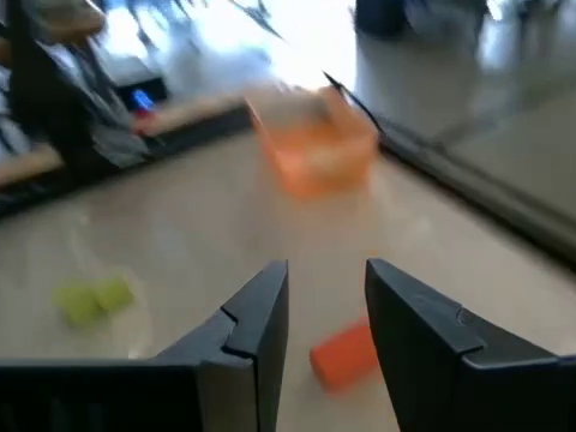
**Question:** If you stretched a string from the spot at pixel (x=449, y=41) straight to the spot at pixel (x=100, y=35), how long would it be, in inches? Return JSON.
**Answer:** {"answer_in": 106.7}

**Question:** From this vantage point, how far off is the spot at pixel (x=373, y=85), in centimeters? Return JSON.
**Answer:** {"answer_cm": 256.6}

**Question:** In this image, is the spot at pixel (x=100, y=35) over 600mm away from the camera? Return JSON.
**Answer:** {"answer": true}

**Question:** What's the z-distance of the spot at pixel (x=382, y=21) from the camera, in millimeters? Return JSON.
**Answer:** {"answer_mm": 3158}

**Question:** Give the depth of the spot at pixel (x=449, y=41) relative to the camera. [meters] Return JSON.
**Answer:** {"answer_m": 3.062}

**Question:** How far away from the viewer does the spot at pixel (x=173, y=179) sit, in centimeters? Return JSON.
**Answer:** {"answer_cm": 54.2}

